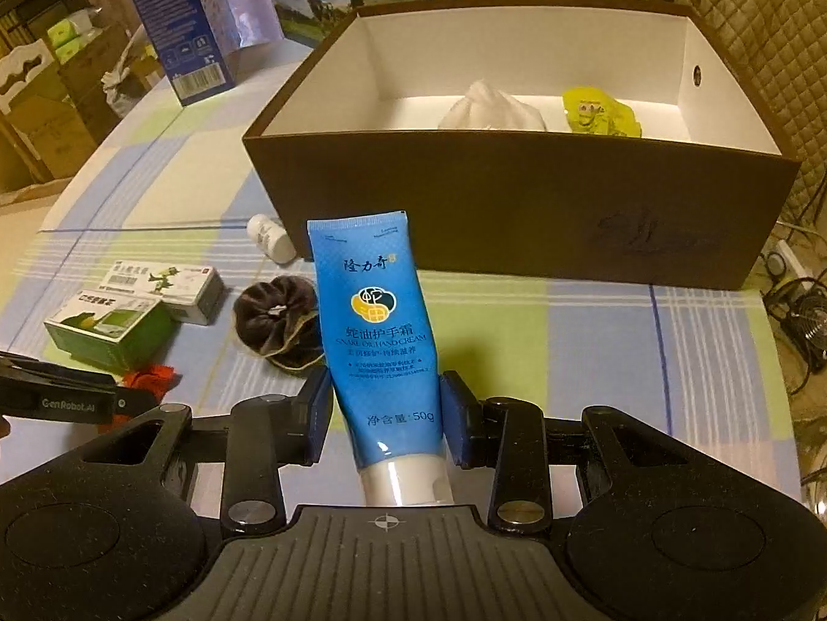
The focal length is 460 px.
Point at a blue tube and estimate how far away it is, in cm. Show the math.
Location: (381, 337)
Edges: (328, 368), (437, 355)
Size in pixels = √((437 − 328)² + (368 − 355)²) = 110 px
Real size ≈ 3.5 cm
Distance from the camera = focal length × real size / size in pixels = 460 × 3.5 / 110 = 14.6 cm
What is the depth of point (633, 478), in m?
0.060
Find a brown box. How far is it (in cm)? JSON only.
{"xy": [510, 208], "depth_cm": 26.2}
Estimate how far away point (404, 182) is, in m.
0.268
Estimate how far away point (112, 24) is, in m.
1.162
